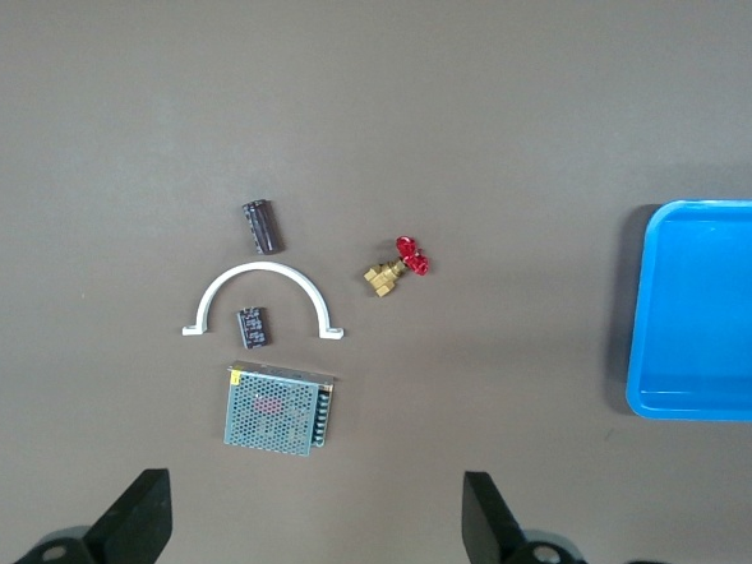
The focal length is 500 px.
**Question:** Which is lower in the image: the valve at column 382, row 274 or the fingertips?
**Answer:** The fingertips.

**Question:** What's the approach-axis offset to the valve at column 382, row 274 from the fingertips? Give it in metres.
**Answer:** 0.434 m.

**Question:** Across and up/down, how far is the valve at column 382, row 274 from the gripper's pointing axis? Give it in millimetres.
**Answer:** 51 mm to the right and 68 mm up.

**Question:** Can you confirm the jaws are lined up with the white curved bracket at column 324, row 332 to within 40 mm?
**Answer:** Yes.

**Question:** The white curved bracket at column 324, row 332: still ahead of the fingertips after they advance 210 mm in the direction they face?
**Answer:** Yes.

